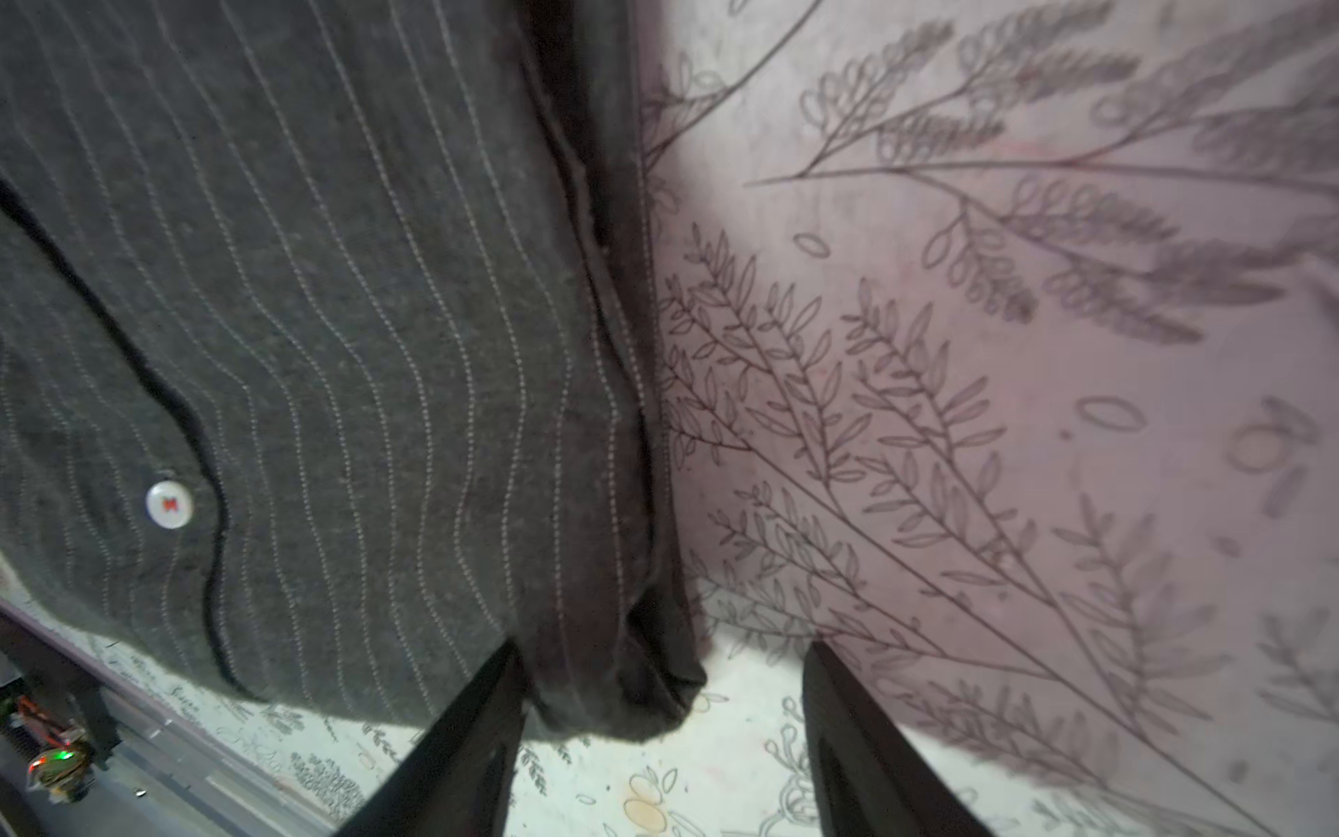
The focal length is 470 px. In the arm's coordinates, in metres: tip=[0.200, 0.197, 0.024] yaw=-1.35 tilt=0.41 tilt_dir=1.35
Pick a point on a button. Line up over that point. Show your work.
Button: at (169, 503)
Spot straight below the gripper: (672, 641)
Offset right in the picture ≈ -0.126 m
Offset up in the picture ≈ 0.020 m
Picture right, in the arm's axes = (cos(yaw), sin(yaw)) = (cos(-1.35), sin(-1.35)) = (0.219, -0.976)
Picture up, in the arm's axes = (-sin(yaw), cos(yaw)) = (0.976, 0.219)
Move = offset right · picture right + offset up · picture up = -0.126 · (0.219, -0.976) + 0.020 · (0.976, 0.219) = (-0.008, 0.127) m
Goal = tip + move = (0.200, 0.197) + (-0.008, 0.127) = (0.192, 0.324) m
Distance to move = √((-0.008)² + 0.127²) = 0.127 m
Lined up before moving (within 0.02 m)? 0.127 ≥ 0.02, so no
